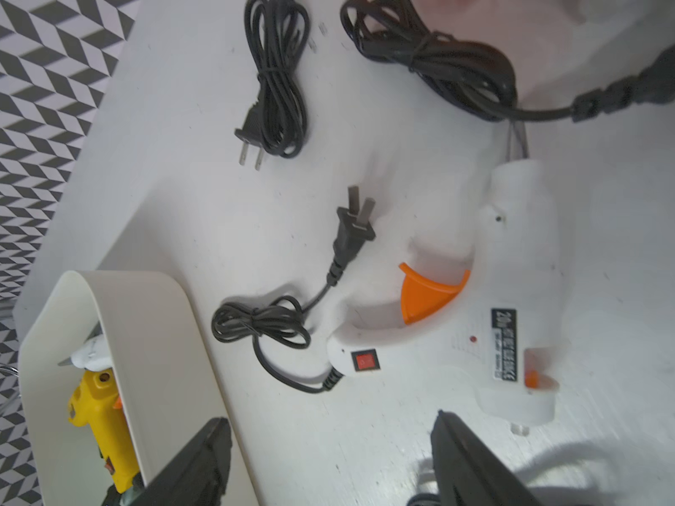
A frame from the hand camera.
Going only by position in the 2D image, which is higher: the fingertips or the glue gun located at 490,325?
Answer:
the glue gun located at 490,325
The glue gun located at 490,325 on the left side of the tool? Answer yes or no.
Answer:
no
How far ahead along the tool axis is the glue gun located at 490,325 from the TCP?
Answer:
0.04 m
